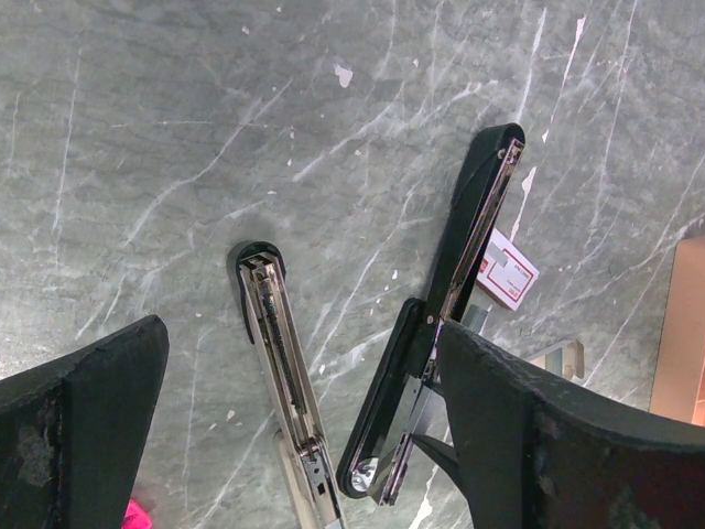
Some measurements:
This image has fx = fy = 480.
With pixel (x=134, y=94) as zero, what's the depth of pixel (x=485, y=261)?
12.9 cm
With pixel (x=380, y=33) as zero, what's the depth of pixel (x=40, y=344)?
-5.6 cm
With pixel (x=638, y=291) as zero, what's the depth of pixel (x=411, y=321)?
-14.8 cm
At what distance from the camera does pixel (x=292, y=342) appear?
28.3 cm
